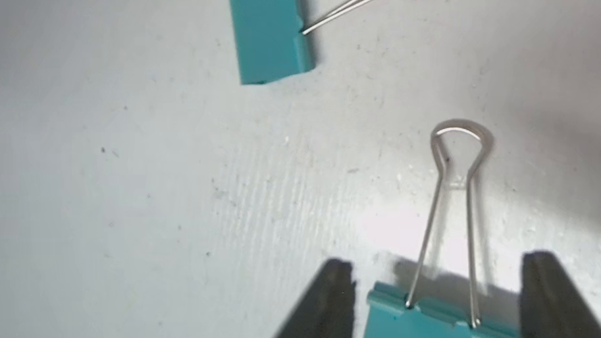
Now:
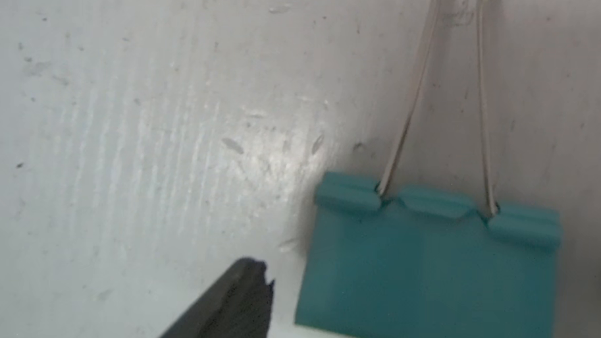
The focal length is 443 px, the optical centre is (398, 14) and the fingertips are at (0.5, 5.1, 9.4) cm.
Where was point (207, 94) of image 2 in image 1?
[311, 220]
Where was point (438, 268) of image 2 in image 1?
out of view
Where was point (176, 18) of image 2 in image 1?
[295, 170]
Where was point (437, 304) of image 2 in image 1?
out of view
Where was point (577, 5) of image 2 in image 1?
[532, 182]
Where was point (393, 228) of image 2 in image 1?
[415, 325]
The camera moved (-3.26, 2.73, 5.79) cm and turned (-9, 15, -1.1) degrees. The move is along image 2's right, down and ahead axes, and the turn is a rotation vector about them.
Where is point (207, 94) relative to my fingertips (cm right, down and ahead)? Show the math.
Same point in image 1: (311, 220)
Lens distortion: small, but non-square pixels can throw off triangulation
Estimated depth ≈ 10.2 cm
Right of the camera = (x - centre x) * depth / focal length = (207 - 398) * 10.2 / 443 = -4.4 cm
Down from the camera = (y - centre y) * depth / focal length = (94 - 14) * 10.2 / 443 = 1.8 cm
Offset = (right, down, depth) - fingertips = (-4.4, 1.8, 10.2) - (0.5, 5.1, 9.4) = (-4.9, -3.3, 0.8) cm
Between the fingers? no
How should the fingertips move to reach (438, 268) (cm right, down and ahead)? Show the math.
Same point in image 1: out of view, so can't triangulate
Estimated depth ≈ 8.7 cm
Right of the camera ≈ 0.8 cm
Down from the camera ≈ 4.7 cm
Offset = (right, down, depth) - fingertips = (0.8, 4.7, 8.7) - (0.5, 5.1, 9.4) = (0.3, -0.4, -0.7) cm
Between the fingers? yes
